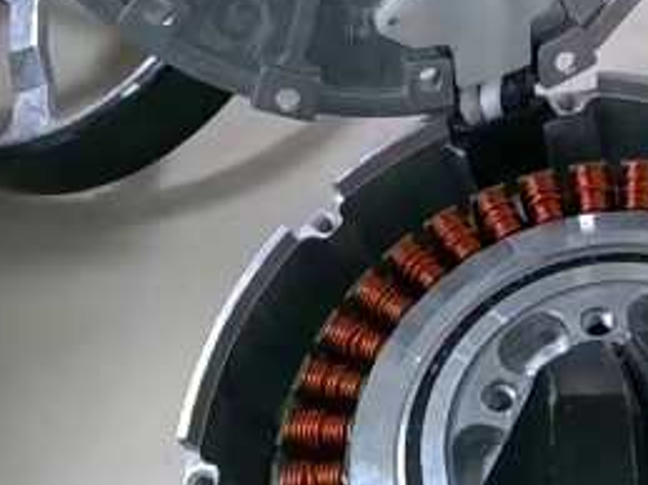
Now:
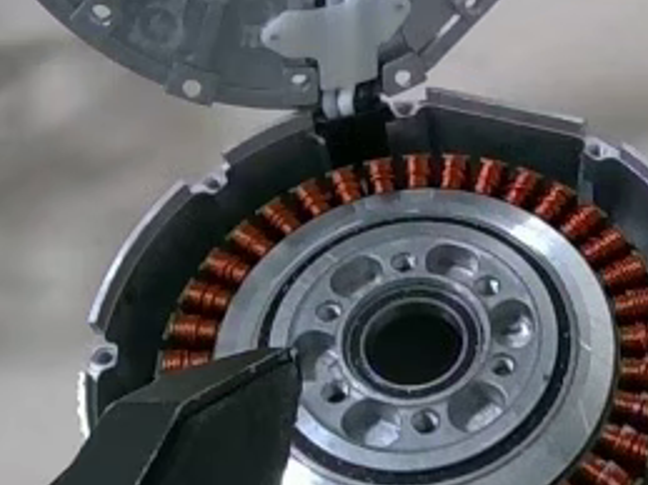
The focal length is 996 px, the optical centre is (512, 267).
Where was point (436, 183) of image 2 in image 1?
[619, 203]
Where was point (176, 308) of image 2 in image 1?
[289, 400]
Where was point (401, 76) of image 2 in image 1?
[563, 59]
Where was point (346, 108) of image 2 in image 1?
[492, 109]
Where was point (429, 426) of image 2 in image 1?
out of view
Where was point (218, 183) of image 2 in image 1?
[331, 223]
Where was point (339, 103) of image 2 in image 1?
[482, 103]
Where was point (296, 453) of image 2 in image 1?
out of view
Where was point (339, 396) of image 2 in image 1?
out of view
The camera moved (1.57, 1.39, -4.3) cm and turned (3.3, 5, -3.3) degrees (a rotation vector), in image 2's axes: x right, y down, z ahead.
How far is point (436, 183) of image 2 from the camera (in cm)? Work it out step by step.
Same point in image 1: (619, 203)
Lens distortion: small
With the camera's turn undone = (619, 203) rotated by (-3.3, -5, 3.3) degrees = (533, 264)
Shift in x = 533 - 436 = 97 px
Pixels from centre = 533 - 512 = 21 px
Depth = (focal length * move right - pixels from centre * move ahead) / shift = (996 * 1.57 - 21 * (-4.3)) / 97 = (1563.72 - (-90.3)) / 97 = 1654.02 / 97 = 17.1 cm
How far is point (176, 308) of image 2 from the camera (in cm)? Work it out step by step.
Same point in image 1: (289, 400)
Lens distortion: small
With the camera's turn undone = (289, 400) rotated by (-3.3, -5, 3.3) degrees = (184, 447)
Shift in y = 447 - 308 = 139 px
Pixels from centre = 447 - 267 = 180 px
Depth = (focal length * move down - pixels from centre * move ahead) / shift = (996 * 1.39 - 180 * (-4.3)) / 139 = (1384.44 - (-774)) / 139 = 2158.44 / 139 = 15.5 cm
